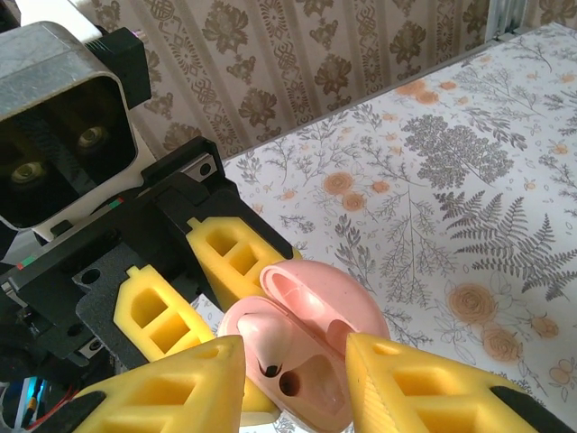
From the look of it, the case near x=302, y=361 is 10.3 cm from the camera.
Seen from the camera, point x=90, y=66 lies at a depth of 8.2 cm.
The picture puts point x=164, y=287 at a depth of 11.4 cm.
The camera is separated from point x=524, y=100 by 46.7 cm.
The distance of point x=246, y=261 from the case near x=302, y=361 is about 4.1 cm.
